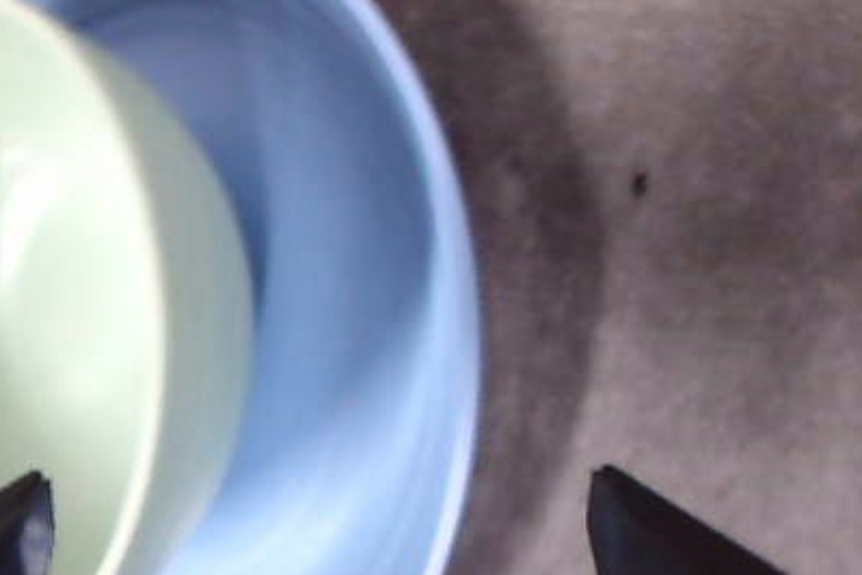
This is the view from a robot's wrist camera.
**Question:** By how much should the gripper move forward to bring its tips level with the blue plate near (x=422, y=398) (centimeters)? Digits only.
**Answer:** 6.0

**Question:** What left-right shift would put the TCP in line with the blue plate near (x=422, y=398) (centimeters)?
**Answer:** 1.9 right

